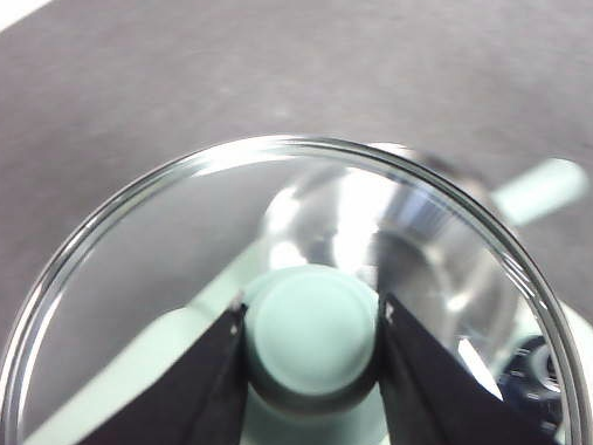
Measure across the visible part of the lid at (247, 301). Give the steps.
Actual span ≈ 15.0 cm
Endpoints: (27, 301), (556, 301)
Span in pixels = 556 − 27 = 529 px
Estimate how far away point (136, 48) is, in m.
0.560
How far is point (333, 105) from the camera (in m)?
0.541
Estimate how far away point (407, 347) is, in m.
0.095
